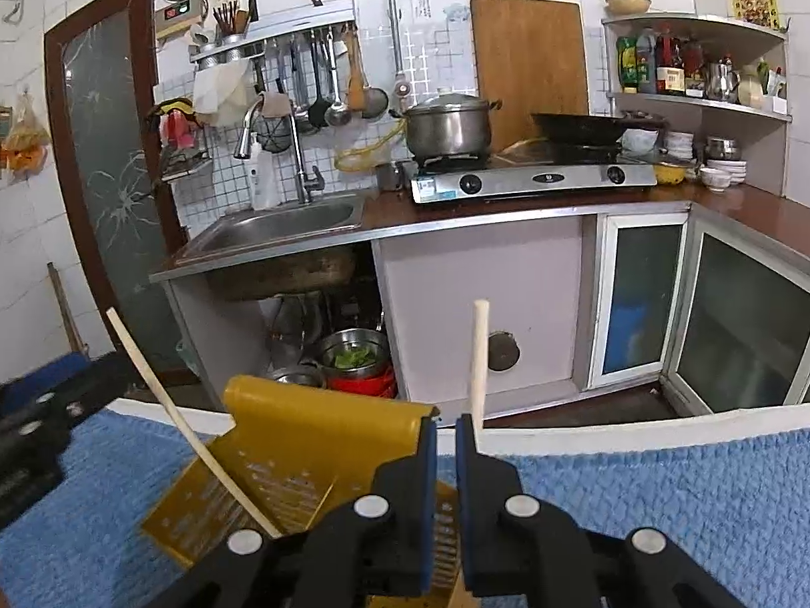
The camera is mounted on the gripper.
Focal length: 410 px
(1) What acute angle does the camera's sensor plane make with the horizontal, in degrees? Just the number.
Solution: 62
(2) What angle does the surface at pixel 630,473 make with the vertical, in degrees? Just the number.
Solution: 90
